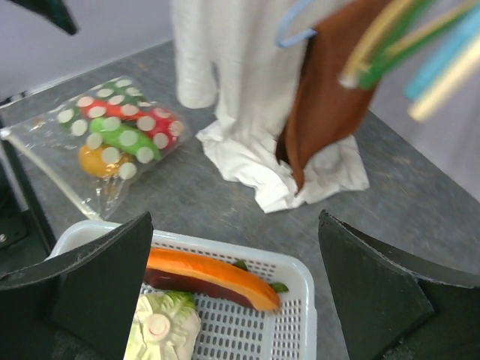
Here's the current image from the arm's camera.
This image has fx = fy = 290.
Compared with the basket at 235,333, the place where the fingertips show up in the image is higher.
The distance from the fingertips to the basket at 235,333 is 363 millimetres.
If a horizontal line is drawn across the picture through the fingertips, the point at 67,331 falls below it.
